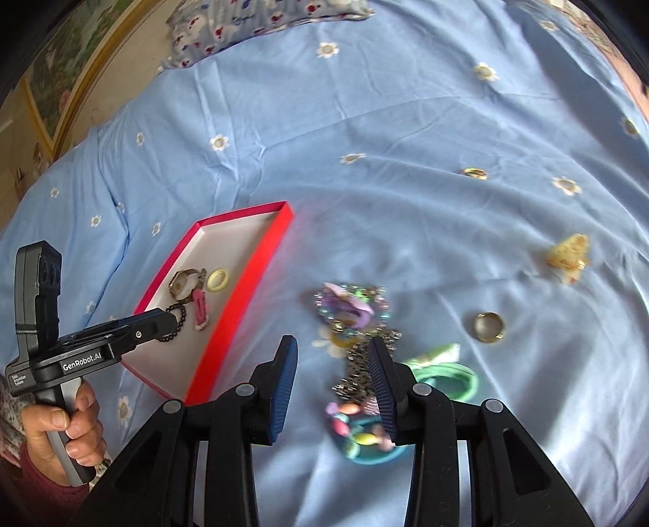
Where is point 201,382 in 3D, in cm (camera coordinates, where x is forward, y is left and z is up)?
(19.0, 11.6, -9.4)

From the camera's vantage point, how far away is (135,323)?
0.480 feet

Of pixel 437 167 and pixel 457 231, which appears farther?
pixel 437 167

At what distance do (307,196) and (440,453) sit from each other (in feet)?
1.138

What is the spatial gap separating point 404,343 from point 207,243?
370 mm

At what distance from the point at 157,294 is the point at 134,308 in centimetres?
12.9

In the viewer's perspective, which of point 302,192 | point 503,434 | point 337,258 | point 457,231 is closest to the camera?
point 503,434

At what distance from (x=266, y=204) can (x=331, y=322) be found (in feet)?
0.740

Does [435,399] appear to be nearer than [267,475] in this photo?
Yes

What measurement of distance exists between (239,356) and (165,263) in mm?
259

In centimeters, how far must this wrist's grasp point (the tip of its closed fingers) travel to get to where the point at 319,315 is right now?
9.0

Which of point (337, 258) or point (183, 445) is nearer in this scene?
point (183, 445)

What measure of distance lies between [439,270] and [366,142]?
30.4cm

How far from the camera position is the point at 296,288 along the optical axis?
25.2 centimetres

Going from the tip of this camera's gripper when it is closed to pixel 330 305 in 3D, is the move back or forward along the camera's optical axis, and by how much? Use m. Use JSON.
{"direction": "forward", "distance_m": 0.082}

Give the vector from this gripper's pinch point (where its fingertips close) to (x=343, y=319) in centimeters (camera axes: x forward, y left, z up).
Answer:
(6.9, -1.0, 0.3)

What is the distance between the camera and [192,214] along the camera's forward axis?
1.779 feet

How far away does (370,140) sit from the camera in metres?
0.388

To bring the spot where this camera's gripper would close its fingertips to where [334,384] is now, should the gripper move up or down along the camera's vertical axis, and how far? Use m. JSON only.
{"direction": "down", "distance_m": 0.041}

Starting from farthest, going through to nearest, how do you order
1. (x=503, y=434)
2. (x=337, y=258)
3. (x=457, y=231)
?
(x=337, y=258)
(x=457, y=231)
(x=503, y=434)

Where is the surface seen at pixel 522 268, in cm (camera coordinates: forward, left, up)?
(16.4, -16.2, 0.8)

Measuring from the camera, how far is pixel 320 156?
0.429 m

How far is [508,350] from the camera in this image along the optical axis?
13.2 centimetres

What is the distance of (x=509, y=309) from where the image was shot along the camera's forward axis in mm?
150

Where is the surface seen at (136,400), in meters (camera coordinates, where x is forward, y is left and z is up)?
(0.224, 0.253, -0.161)

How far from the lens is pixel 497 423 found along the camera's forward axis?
54 millimetres

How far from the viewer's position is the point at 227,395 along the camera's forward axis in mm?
71
